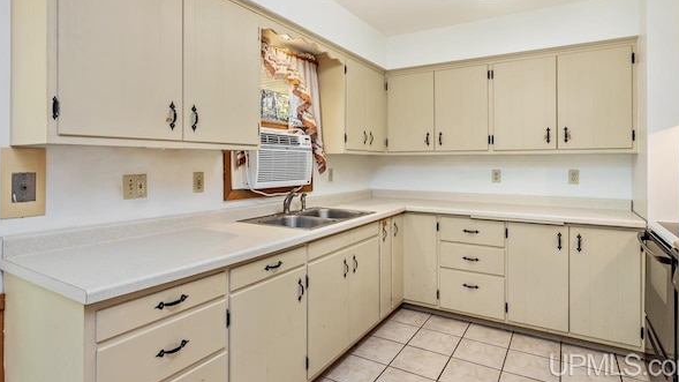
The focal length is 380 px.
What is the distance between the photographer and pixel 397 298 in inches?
122

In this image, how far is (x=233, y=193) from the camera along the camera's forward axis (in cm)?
233

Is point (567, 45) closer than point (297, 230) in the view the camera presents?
No

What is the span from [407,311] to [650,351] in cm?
162

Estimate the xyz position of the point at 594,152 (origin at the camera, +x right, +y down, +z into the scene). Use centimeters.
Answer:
(187, -28, 278)

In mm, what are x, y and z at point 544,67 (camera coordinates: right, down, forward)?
(1577, -948, 2898)

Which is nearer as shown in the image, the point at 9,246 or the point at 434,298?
the point at 9,246

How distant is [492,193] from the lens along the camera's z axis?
11.0ft

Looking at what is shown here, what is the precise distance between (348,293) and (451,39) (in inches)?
90.7

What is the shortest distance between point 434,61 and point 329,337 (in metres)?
2.44

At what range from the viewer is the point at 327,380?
2.20m

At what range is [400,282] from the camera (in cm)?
315

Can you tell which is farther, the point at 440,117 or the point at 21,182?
the point at 440,117

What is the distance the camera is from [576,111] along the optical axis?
280 centimetres

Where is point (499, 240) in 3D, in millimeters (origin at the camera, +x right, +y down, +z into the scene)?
(1177, 364, 2788)

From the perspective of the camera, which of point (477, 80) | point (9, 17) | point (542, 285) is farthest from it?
point (477, 80)

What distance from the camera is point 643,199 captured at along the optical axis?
240cm

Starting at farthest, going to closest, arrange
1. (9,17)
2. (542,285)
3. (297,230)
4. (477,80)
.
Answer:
(477,80) > (542,285) > (297,230) > (9,17)

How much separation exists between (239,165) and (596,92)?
101 inches

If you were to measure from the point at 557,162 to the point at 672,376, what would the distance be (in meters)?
1.87

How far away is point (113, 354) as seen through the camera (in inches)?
45.5

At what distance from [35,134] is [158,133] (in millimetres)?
405

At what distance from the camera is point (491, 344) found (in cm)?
262
